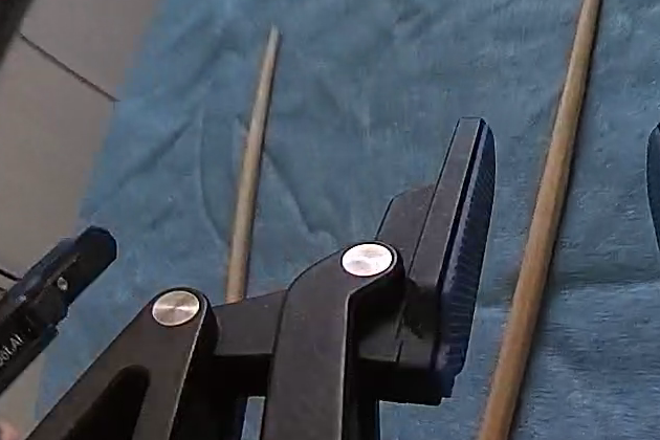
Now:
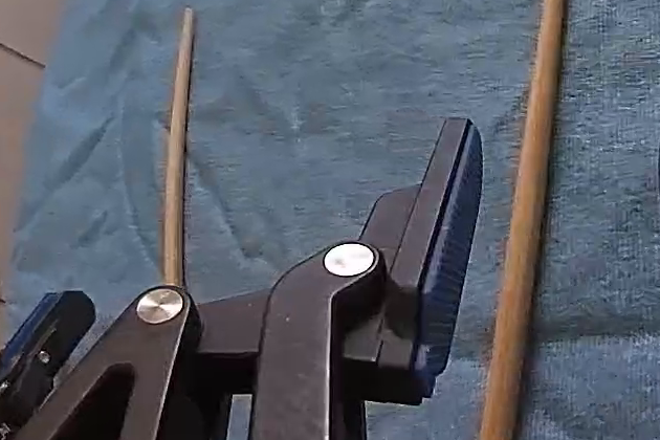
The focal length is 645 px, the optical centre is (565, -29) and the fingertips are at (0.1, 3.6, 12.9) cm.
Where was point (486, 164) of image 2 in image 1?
[524, 147]
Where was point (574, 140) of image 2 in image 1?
[596, 128]
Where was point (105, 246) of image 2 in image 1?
[172, 229]
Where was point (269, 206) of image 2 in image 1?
[336, 189]
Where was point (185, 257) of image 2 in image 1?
[253, 234]
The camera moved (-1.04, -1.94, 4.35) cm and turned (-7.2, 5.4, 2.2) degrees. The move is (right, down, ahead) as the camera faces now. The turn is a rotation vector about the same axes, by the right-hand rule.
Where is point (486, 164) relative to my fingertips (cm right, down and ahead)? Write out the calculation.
Match in image 1: (524, 147)
Lens distortion: small
Corrected for the turn = (524, 147) rotated by (7.2, -5.4, -2.2) degrees = (469, 66)
Disparity in y = 66 - 164 = -98 px
Pixels from centre = 66 - (-29) = 95 px
Depth = (focal length * move down - pixels from centre * move ahead) / disparity = (645 * (-1.94) - 95 * 4.35) / (-98) = (-1251.3 - 413.25) / (-98) = -1664.55 / (-98) = 17.0 cm
Right of the camera = (x - centre x) * depth / focal length = (486 - 565) * 17.0 / 645 = -2.1 cm
Down from the camera = (y - centre y) * depth / focal length = (164 - (-29)) * 17.0 / 645 = 5.1 cm
Offset = (right, down, depth) - fingertips = (-2.1, 5.1, 17.0) - (0.1, 3.6, 12.9) = (-2.2, 1.5, 4.1) cm
Between the fingers? no
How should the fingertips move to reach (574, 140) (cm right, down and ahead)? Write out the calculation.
Match in image 1: (596, 128)
Lens distortion: small
Corrected for the turn = (596, 128) rotated by (7.2, -5.4, -2.2) degrees = (539, 44)
Disparity in y = 44 - 140 = -96 px
Pixels from centre = 44 - (-29) = 73 px
Depth = (focal length * move down - pixels from centre * move ahead) / disparity = (645 * (-1.94) - 73 * 4.35) / (-96) = (-1251.3 - 317.55) / (-96) = -1568.85 / (-96) = 16.3 cm
Right of the camera = (x - centre x) * depth / focal length = (574 - 565) * 16.3 / 645 = 0.2 cm
Down from the camera = (y - centre y) * depth / focal length = (140 - (-29)) * 16.3 / 645 = 4.3 cm
Offset = (right, down, depth) - fingertips = (0.2, 4.3, 16.3) - (0.1, 3.6, 12.9) = (0.1, 0.7, 3.4) cm
Between the fingers? no
